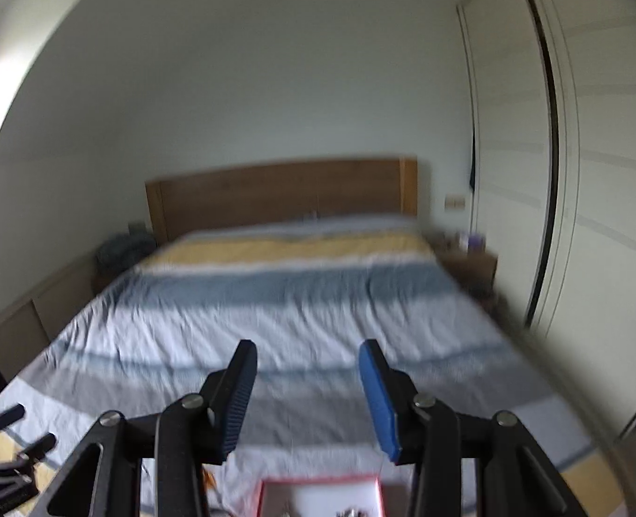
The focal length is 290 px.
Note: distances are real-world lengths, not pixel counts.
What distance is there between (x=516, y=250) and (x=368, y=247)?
0.928 meters

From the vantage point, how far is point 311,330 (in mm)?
883

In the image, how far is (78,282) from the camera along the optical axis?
4.801ft

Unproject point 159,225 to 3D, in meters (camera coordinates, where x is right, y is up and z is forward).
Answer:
(-1.137, 0.245, 1.834)

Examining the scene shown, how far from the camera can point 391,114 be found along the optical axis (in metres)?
1.678

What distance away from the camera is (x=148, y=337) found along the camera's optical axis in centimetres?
84.3

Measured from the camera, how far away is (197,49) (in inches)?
57.72

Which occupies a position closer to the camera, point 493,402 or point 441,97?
point 493,402

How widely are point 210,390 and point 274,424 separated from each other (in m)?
0.561

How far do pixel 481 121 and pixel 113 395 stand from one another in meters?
2.376

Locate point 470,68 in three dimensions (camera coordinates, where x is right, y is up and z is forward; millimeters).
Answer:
(1090, 1364, 1500)

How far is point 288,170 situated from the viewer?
1.750 meters

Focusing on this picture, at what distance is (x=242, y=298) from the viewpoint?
1.096m

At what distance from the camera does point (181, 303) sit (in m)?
1.086

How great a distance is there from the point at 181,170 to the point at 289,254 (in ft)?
3.382

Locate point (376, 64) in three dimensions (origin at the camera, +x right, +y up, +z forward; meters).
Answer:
(0.393, 1.285, 1.560)

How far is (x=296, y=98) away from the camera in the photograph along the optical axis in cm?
163.8

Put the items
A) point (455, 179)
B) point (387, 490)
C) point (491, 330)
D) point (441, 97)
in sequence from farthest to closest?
point (455, 179), point (441, 97), point (491, 330), point (387, 490)

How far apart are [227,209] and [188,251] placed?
17.55 inches

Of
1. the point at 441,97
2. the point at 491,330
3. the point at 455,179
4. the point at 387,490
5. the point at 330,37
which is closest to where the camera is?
the point at 387,490

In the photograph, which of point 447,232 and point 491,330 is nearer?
point 491,330

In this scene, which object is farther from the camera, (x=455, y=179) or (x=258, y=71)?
(x=455, y=179)

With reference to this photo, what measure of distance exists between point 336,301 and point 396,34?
1.806 m
